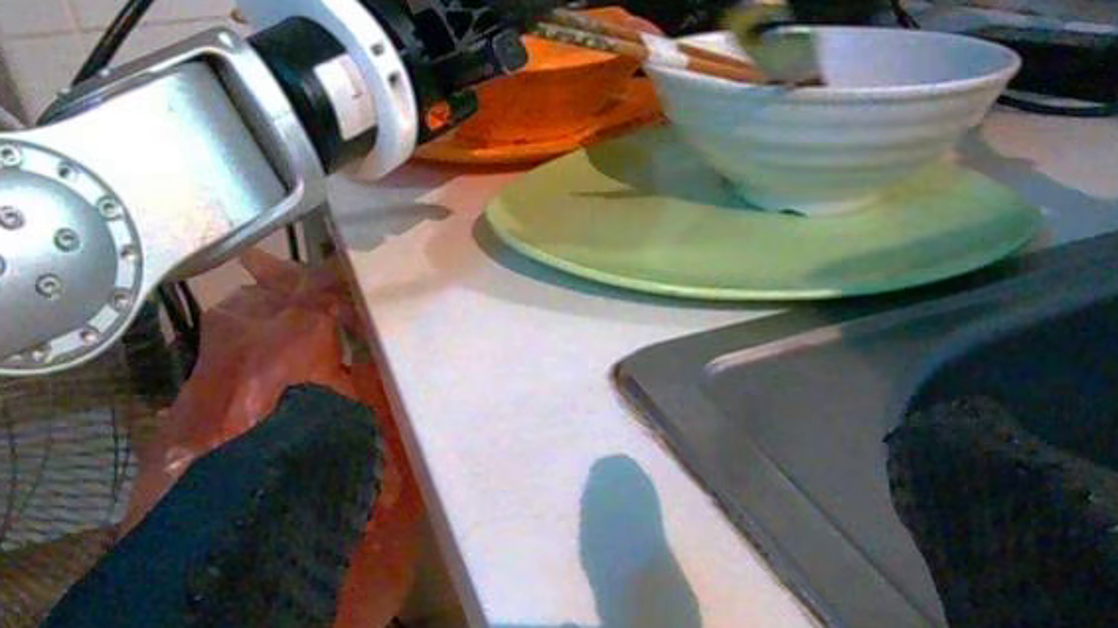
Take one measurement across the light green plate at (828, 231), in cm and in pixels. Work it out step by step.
Physical size: about 21.7 cm
Edge pixels: (503, 189), (1004, 255)
Size in the image = sqrt((1004 - 503)^2 + (255 - 189)^2) = 505 px
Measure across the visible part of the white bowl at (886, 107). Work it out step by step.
Physical size: about 12.3 cm
Edge pixels: (695, 150), (1007, 80)
Size in the image = sqrt((1007 - 695)^2 + (150 - 80)^2) = 320 px
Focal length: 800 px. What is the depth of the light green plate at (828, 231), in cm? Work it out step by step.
Depth = focal length * physical size / size in the image = 800 * 21.7 / 505 = 34.4 cm
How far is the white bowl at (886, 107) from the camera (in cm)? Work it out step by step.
Depth = focal length * physical size / size in the image = 800 * 12.3 / 320 = 30.8 cm
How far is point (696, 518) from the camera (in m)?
0.197
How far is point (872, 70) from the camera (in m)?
0.370
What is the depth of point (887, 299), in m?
0.287
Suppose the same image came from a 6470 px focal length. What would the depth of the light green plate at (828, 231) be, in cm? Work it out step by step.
Depth = focal length * physical size / size in the image = 6470 * 21.7 / 505 = 278.0 cm
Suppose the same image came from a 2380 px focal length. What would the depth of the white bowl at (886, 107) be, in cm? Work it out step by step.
Depth = focal length * physical size / size in the image = 2380 * 12.3 / 320 = 91.5 cm
